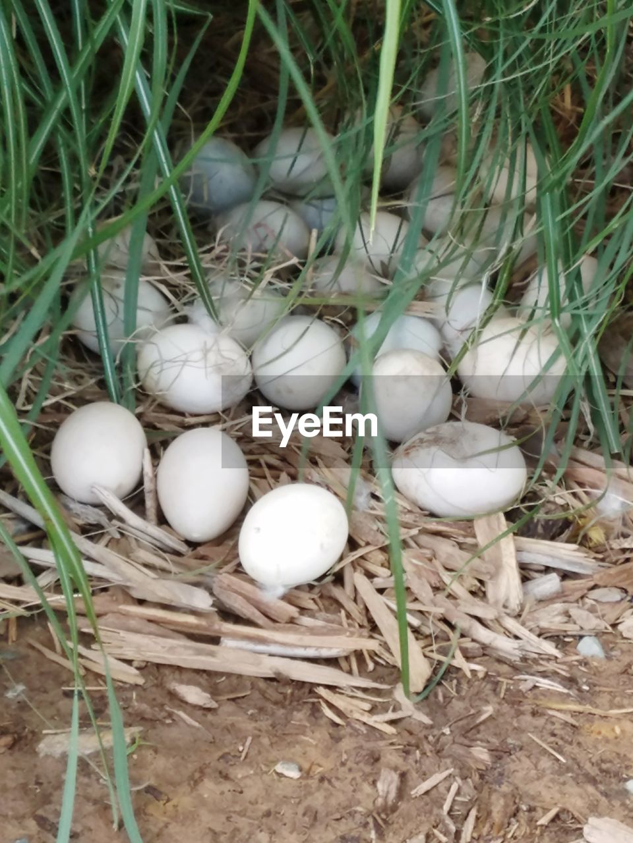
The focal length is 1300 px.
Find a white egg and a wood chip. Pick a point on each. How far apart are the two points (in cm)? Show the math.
White egg: pixel (459, 470), depth: about 61.0 cm
Wood chip: pixel (225, 660), depth: about 56.3 cm
Offset across the image: about 13.4 cm
Depth offset = 61.0 - 56.3 = 4.7 cm
Total distance = sqrt(offset across the image^2 + depth offset^2) = sqrt(13.4^2 + 4.7^2) = 14.2 cm
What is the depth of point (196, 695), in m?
0.55
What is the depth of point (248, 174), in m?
0.72
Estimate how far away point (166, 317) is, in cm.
67.1
